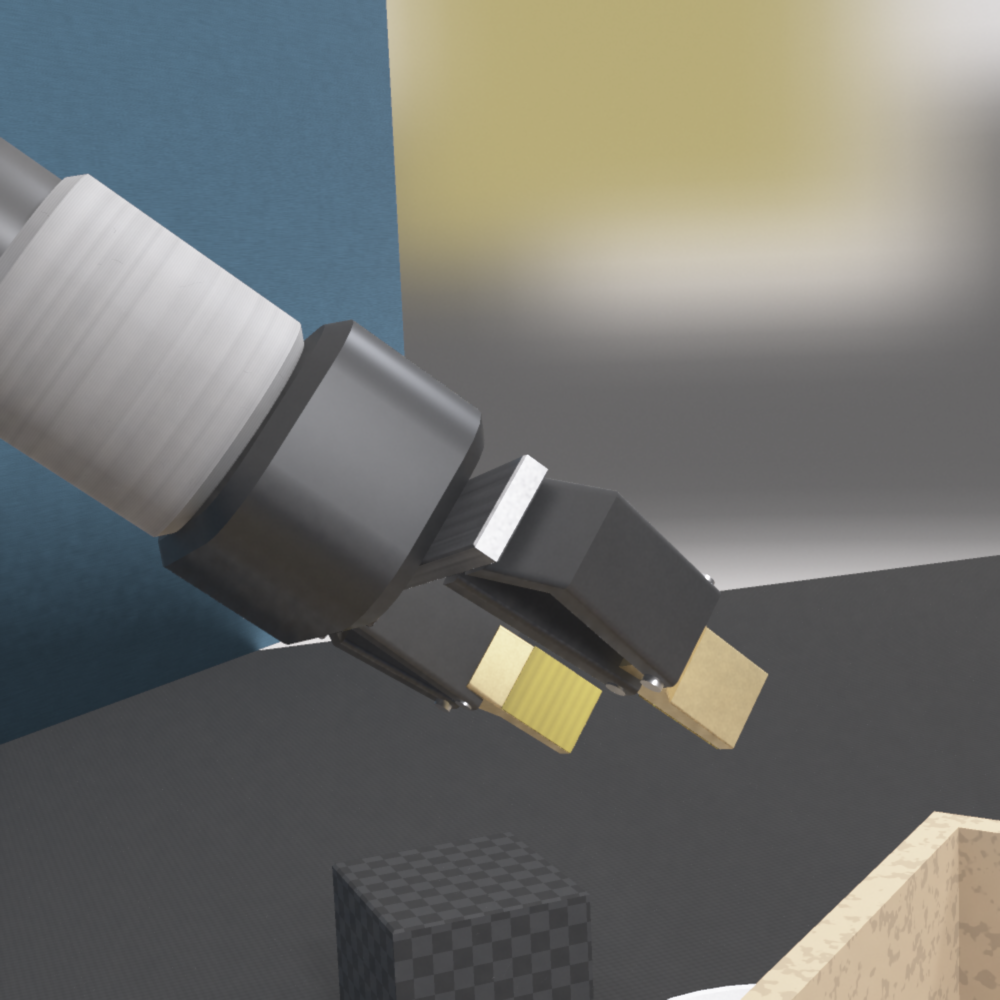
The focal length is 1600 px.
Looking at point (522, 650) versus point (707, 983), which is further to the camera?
point (707, 983)

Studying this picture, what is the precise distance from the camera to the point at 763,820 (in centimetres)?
313.0

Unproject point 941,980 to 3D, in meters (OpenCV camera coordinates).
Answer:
(0.099, 0.108, 0.359)

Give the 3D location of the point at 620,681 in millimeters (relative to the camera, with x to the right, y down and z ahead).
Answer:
(25, 37, 326)

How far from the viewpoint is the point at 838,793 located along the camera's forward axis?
3.27 m

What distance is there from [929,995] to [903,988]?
1.9 centimetres

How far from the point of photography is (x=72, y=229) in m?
0.31

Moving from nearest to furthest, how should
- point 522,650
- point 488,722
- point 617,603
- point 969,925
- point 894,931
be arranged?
point 617,603 < point 894,931 < point 969,925 < point 522,650 < point 488,722

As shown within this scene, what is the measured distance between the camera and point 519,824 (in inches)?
124.76

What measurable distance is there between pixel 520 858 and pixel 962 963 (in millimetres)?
1996

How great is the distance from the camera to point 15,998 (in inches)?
97.57

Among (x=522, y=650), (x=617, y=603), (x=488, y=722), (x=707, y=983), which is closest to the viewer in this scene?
(x=617, y=603)

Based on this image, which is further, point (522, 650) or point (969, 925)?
point (522, 650)

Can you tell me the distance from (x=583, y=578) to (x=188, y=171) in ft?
14.30

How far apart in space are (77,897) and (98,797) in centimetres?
58.6

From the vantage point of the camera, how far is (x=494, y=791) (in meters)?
3.38

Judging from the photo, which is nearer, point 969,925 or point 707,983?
point 969,925

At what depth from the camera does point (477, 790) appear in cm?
339.2

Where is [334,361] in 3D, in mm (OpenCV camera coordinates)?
(-33, -28, 321)

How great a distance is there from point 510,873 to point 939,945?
6.420 feet

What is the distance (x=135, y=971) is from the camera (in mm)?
2558

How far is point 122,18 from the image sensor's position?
4.21 m

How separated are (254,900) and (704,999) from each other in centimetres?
238.4
